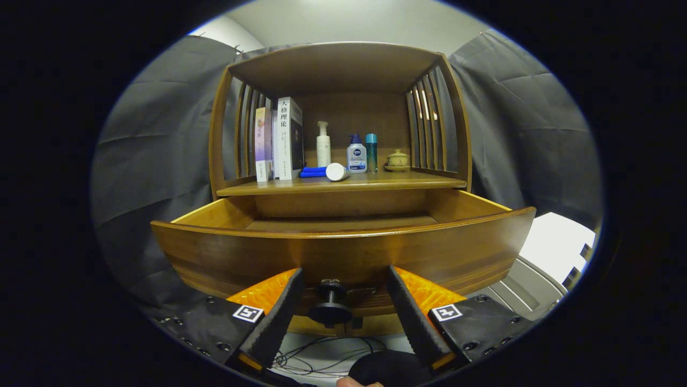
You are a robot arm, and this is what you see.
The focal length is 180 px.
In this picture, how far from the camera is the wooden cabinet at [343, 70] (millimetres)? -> I'd estimate 376 millimetres.
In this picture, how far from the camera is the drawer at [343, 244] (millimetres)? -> I'd estimate 128 millimetres.
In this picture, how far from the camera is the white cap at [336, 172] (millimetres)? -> I'd estimate 330 millimetres.
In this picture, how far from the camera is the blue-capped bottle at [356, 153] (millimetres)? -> I'd estimate 518 millimetres.
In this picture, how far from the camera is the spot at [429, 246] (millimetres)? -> I'd estimate 133 millimetres.
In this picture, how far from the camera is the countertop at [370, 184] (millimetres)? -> I'd estimate 301 millimetres.
